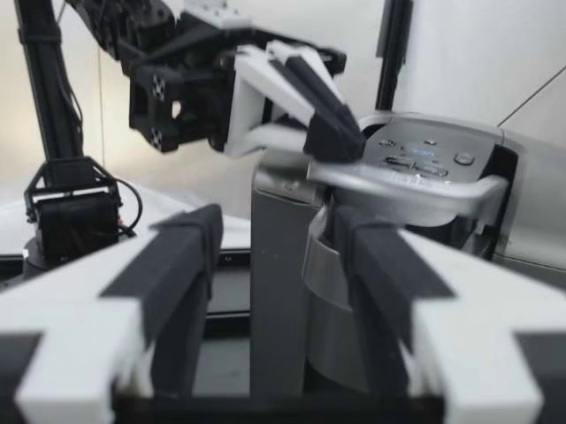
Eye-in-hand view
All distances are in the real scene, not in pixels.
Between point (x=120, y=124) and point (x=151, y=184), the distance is 12.4 centimetres.
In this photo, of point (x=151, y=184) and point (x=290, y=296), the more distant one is point (x=151, y=184).
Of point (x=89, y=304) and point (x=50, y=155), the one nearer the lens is point (x=89, y=304).
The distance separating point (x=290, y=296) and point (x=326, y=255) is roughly 12.4 centimetres.
